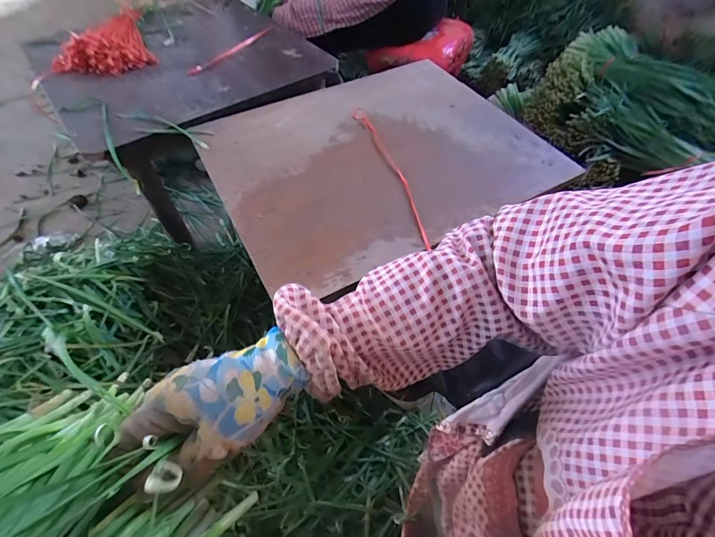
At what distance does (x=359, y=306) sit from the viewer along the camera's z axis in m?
0.27

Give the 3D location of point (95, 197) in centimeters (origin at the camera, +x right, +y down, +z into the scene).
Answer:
(-79.6, -21.5, 109.0)

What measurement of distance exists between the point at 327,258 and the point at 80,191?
1.03 meters

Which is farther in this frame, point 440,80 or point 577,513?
point 440,80

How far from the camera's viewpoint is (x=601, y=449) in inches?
8.58

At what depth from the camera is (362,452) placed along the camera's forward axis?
0.68m

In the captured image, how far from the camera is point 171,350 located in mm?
641

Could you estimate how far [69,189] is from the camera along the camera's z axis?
1106 millimetres

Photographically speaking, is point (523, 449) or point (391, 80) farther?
point (391, 80)

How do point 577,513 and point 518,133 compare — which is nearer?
point 577,513

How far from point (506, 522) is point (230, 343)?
56.5 cm

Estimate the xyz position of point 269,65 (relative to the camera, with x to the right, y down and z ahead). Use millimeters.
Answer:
(-199, -456, 806)

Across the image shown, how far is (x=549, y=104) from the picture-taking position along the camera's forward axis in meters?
0.98

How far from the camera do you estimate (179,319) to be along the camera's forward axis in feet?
2.29

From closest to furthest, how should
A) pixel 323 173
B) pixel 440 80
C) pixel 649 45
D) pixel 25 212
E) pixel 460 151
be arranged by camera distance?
pixel 323 173, pixel 460 151, pixel 440 80, pixel 25 212, pixel 649 45

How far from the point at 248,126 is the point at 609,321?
2.199ft

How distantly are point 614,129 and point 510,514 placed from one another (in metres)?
0.93

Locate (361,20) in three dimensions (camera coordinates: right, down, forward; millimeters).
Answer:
(11, -664, 960)

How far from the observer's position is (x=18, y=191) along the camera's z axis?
1.09 metres

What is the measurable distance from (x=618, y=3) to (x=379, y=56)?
919mm

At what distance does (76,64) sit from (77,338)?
0.58 meters

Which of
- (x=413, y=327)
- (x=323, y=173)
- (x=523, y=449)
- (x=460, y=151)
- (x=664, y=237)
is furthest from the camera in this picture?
(x=460, y=151)

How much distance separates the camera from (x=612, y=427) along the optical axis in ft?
0.70
